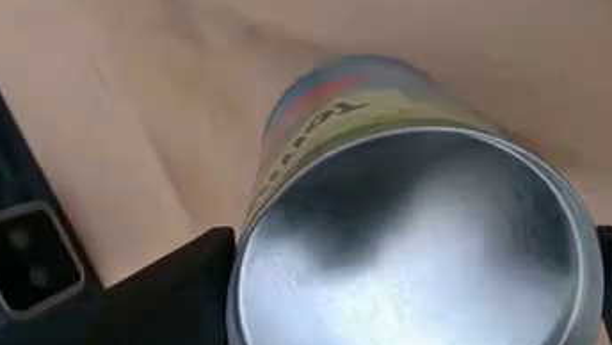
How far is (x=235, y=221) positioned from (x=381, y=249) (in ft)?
0.552

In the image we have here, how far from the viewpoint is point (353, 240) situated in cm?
9.8

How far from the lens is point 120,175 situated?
271 mm

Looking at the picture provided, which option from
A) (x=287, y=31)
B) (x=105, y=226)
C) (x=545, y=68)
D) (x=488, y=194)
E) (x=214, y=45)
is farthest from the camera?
(x=105, y=226)

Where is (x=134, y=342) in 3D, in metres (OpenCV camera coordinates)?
(-0.020, 0.020, 0.071)

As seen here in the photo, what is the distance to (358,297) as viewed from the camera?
0.100 meters

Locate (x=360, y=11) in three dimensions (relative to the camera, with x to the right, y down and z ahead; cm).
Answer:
(1.8, -5.2, 18.5)

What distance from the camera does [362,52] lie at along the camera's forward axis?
186 mm

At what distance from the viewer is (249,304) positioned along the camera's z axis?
10.0 centimetres

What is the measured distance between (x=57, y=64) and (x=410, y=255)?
225 millimetres

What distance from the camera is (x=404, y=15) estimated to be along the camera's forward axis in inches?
7.12

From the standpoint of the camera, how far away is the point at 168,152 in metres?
0.263

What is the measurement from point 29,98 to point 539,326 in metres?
0.252

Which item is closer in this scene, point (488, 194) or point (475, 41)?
point (488, 194)

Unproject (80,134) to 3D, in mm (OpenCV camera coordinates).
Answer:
(-101, -18, 273)

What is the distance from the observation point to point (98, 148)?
27.2 cm

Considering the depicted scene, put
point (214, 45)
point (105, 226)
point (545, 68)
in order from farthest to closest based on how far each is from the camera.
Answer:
point (105, 226) → point (214, 45) → point (545, 68)

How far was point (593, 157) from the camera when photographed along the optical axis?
17.1 cm

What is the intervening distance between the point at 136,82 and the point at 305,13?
104 mm

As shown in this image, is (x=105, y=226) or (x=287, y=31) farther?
(x=105, y=226)

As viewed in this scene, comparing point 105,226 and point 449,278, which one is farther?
point 105,226

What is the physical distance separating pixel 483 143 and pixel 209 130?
179 millimetres
